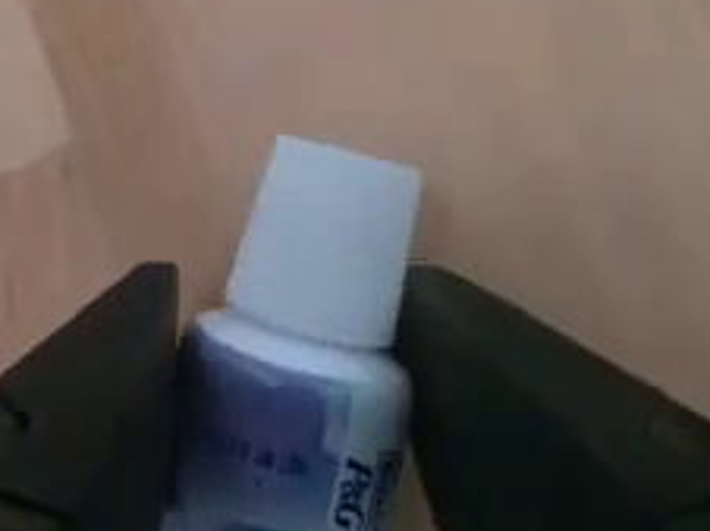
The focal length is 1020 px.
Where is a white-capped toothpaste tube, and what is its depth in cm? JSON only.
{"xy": [278, 391], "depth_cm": 8.3}
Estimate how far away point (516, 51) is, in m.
0.09
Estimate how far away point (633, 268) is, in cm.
8.8
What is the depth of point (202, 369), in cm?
8.7
